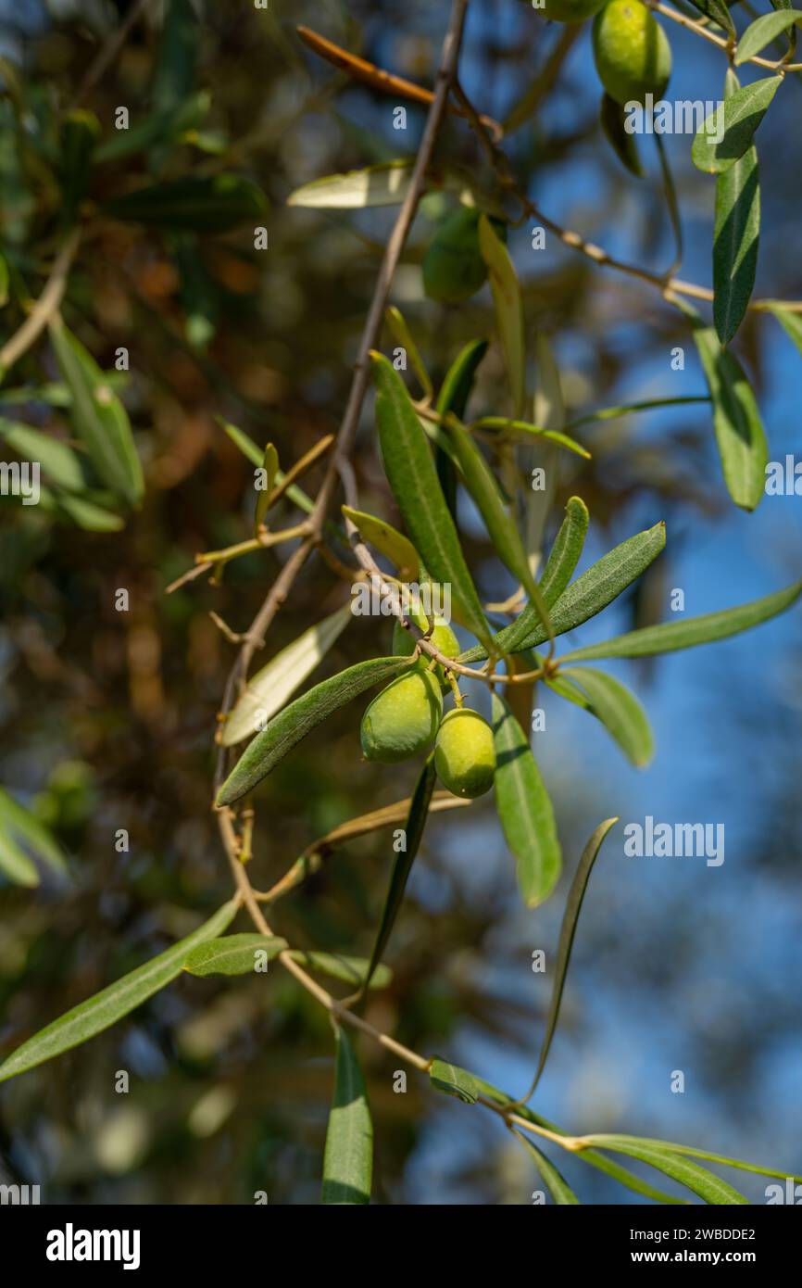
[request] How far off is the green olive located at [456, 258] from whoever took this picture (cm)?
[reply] 39
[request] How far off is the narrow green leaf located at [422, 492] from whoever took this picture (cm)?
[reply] 31
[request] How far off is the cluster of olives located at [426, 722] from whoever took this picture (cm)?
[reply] 30
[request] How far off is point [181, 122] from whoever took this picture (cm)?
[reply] 50
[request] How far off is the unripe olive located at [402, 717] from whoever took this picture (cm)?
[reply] 30
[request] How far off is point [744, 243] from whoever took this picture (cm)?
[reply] 33
